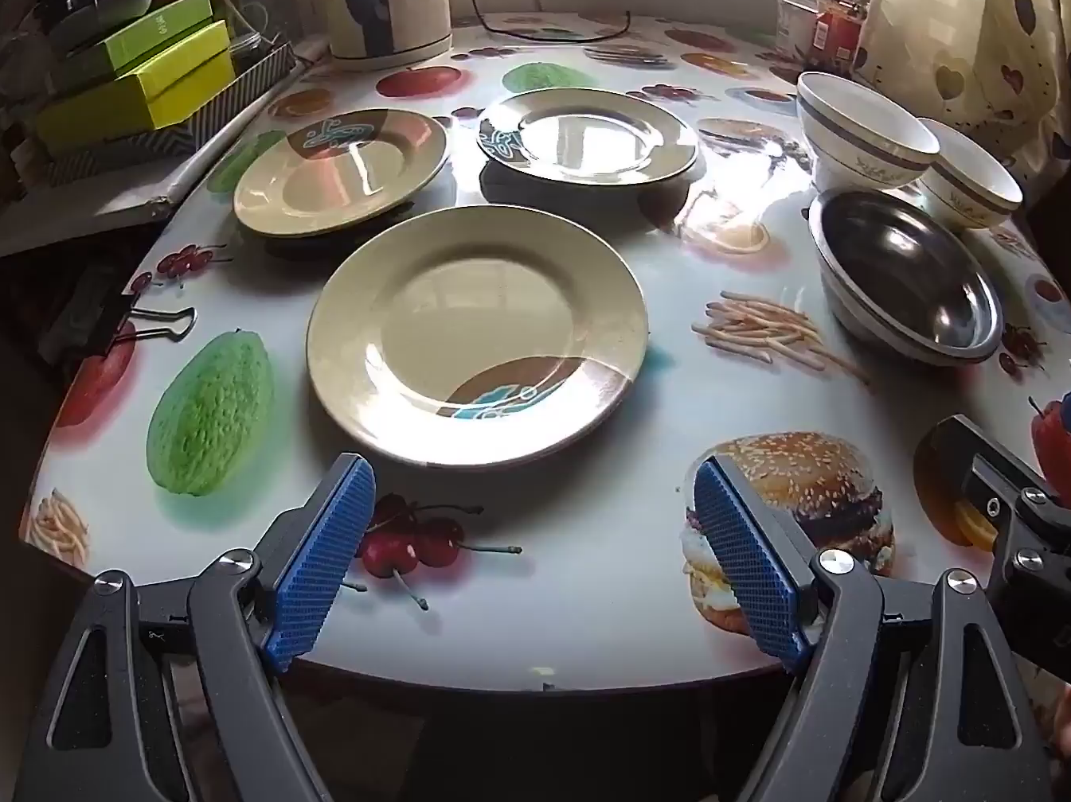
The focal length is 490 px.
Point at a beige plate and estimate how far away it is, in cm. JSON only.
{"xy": [478, 334], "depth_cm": 21.4}
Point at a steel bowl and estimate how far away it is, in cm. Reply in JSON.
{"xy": [902, 284], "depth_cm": 23.0}
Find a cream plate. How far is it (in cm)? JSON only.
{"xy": [588, 137], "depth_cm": 32.3}
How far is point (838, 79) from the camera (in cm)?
28.1
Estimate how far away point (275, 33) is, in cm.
53.0
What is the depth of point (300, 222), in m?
0.258
